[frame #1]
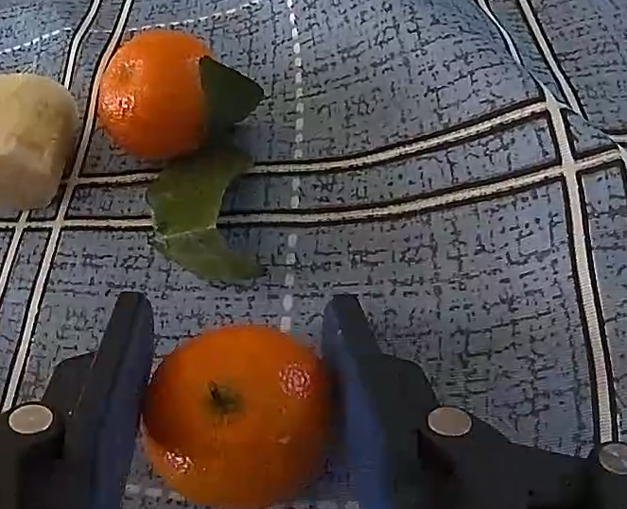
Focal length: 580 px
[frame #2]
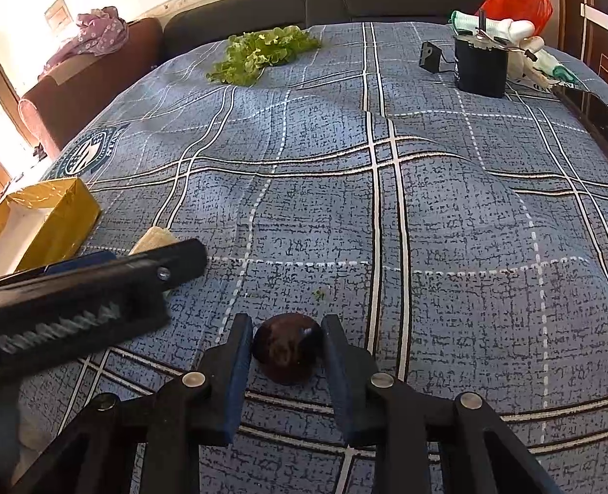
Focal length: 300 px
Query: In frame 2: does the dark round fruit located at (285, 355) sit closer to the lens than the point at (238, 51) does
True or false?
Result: true
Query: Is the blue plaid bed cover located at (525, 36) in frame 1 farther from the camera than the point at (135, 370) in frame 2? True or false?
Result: true
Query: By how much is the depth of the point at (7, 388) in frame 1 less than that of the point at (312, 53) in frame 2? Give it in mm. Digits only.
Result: 228
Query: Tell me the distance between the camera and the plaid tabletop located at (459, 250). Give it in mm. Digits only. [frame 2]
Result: 138
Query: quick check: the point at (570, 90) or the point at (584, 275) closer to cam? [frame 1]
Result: point at (584, 275)
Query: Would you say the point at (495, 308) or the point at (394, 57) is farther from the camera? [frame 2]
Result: point at (394, 57)
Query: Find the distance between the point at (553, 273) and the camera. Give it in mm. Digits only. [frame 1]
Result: 123
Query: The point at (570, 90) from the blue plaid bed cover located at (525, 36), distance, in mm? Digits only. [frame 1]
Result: 26
